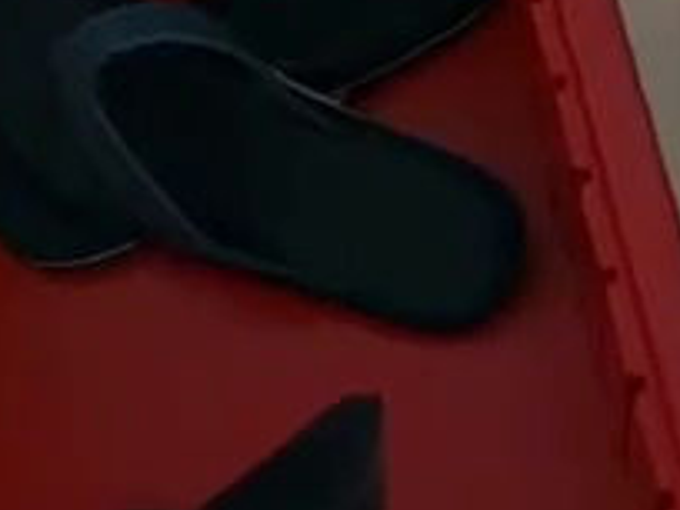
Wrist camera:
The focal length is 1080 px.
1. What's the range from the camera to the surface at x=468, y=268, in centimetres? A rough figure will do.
approximately 49 cm
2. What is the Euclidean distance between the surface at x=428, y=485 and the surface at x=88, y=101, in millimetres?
approximately 225 mm
